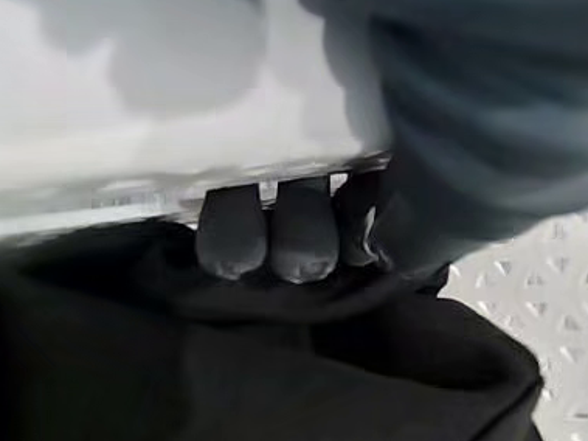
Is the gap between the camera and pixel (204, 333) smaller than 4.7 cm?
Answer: no
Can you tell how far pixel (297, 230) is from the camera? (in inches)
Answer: 4.4
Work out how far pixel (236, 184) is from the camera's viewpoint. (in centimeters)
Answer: 10.4
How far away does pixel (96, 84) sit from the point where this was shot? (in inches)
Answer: 2.4
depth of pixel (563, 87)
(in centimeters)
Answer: 5.5
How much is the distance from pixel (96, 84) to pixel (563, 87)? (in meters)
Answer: 0.056
